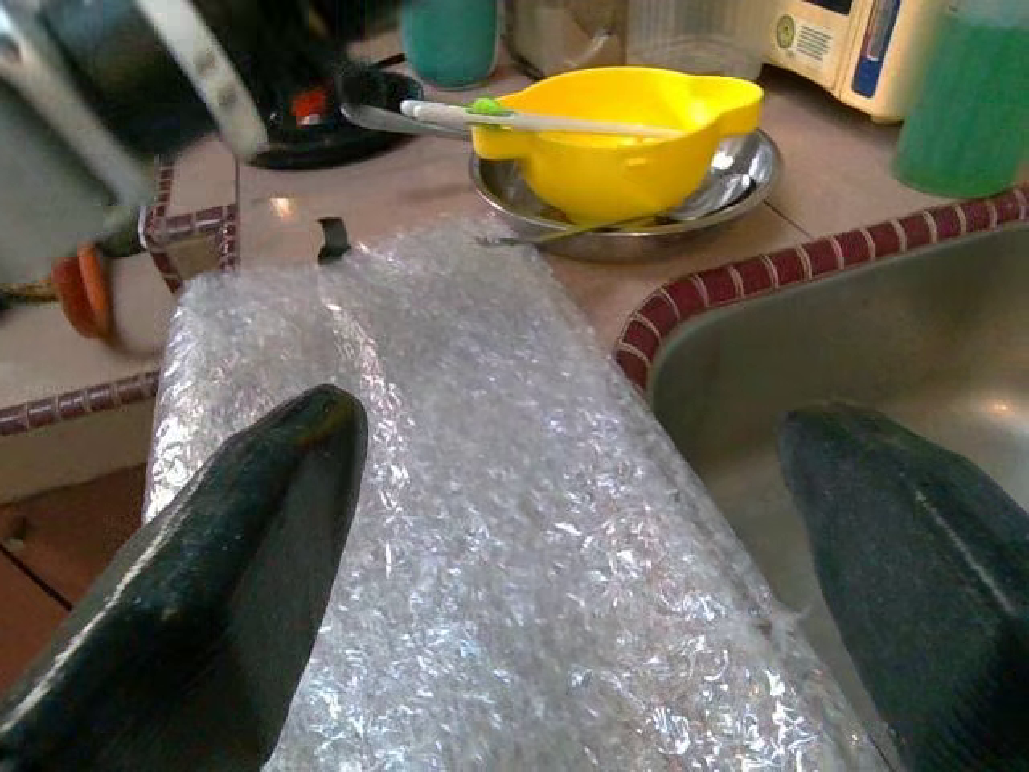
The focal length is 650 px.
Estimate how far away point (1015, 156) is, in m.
0.326
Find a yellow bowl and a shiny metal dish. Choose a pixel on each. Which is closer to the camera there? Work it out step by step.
Yellow bowl: pixel (598, 177), depth ≈ 30.3 cm
Shiny metal dish: pixel (751, 156), depth ≈ 34.0 cm
Comparison: 30.3 < 34.0
Closer to the camera: yellow bowl
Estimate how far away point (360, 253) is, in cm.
33.1
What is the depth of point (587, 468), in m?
0.211
